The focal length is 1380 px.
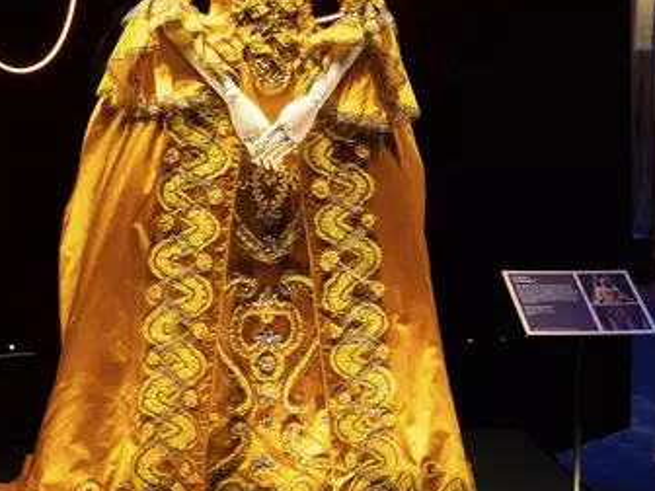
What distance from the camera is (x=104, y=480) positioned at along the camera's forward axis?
9.50 ft

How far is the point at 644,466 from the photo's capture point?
3698 mm

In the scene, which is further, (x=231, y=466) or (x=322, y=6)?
(x=322, y=6)

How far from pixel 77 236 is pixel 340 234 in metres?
0.56

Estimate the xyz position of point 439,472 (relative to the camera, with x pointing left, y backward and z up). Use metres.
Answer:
(-0.24, -2.99, -0.49)

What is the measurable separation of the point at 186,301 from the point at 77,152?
0.81 metres

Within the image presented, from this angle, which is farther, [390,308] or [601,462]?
[601,462]

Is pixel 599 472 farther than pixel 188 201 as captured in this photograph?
Yes

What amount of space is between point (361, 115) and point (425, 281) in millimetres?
403

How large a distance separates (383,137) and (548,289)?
510 mm

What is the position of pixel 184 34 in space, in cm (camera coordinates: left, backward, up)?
(29, -283, 43)

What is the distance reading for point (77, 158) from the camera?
3.57 metres

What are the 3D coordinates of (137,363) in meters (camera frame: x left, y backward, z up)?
(0.40, -2.96, -0.25)

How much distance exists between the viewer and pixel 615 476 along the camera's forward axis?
364 centimetres

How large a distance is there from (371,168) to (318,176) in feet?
0.40

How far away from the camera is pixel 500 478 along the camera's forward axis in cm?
340

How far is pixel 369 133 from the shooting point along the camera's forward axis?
301 centimetres

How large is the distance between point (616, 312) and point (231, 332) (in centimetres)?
83

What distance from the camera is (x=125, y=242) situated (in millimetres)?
2935

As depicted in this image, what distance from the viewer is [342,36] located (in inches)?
113

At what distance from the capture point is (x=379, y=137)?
3022 mm
